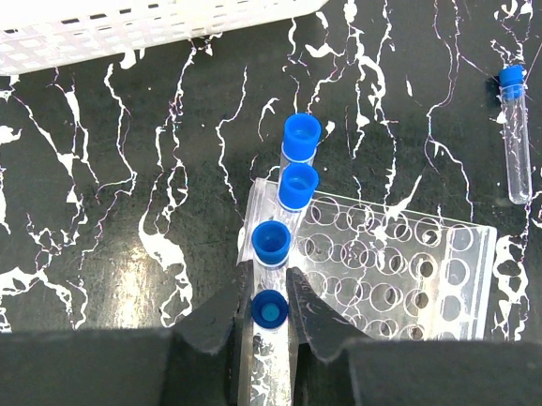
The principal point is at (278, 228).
From the gripper's fingertips, what is the position of the blue-tipped tube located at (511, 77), in metres? Axes: x right, y down, z forward. 0.151, -0.116, 0.082
